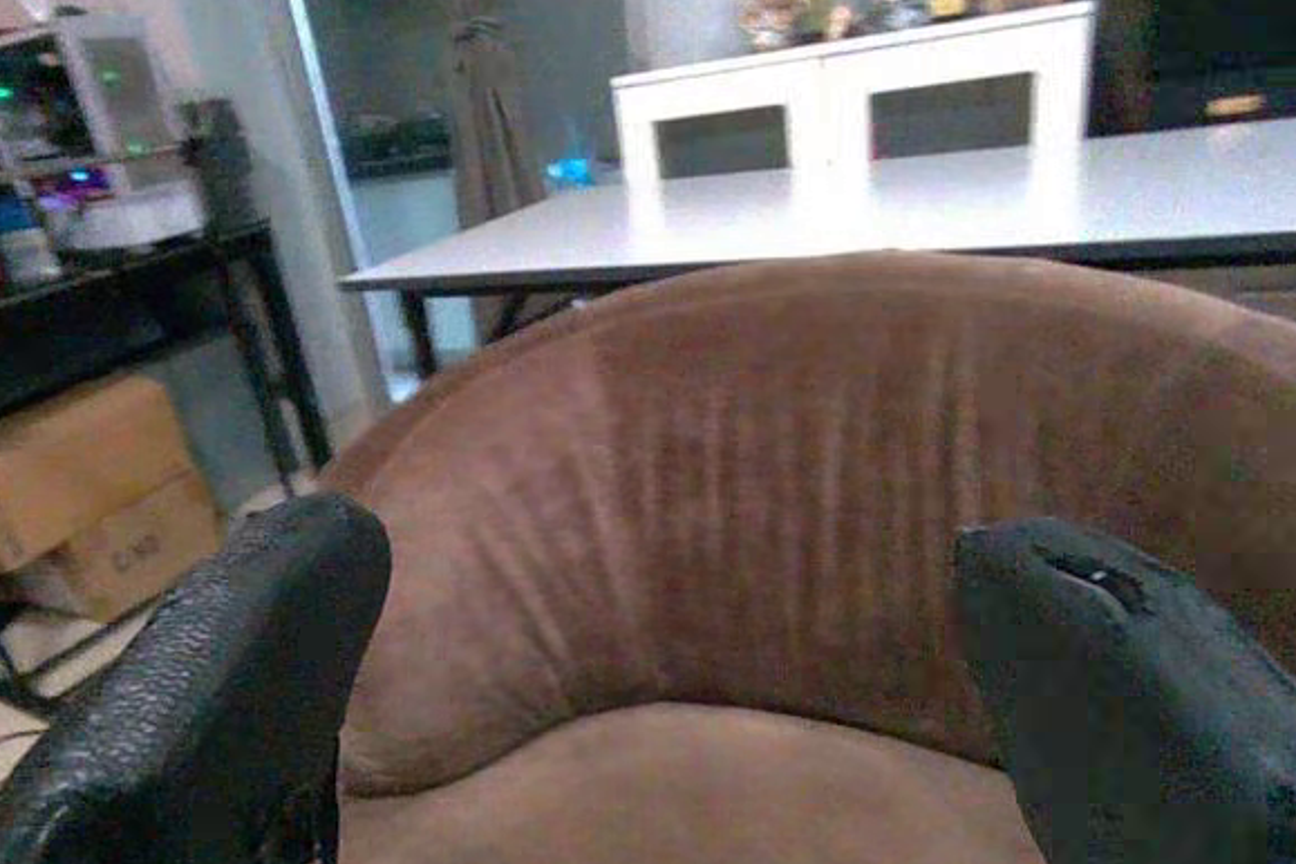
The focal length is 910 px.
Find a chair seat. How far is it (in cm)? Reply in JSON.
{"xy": [737, 860], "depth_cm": 63.1}
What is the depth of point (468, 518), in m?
0.765
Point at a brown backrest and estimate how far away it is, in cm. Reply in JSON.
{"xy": [699, 491], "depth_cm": 77.1}
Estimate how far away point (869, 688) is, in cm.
73.7
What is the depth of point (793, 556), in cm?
74.4
